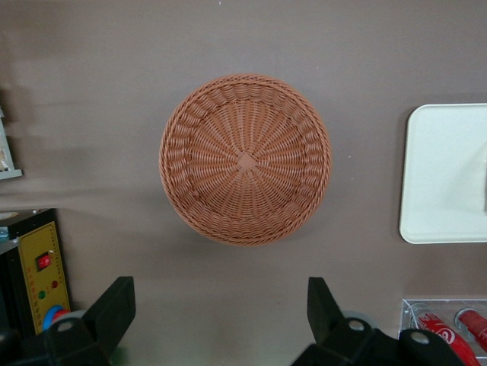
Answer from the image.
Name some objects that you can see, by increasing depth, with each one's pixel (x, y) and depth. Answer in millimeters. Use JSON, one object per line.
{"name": "black and yellow box", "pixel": [34, 290], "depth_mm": 506}
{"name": "round wicker basket", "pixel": [245, 159], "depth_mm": 545}
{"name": "white tray", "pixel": [444, 200], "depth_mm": 569}
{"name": "red bottle", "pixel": [424, 319], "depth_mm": 571}
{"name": "clear plastic container", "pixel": [447, 310], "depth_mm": 607}

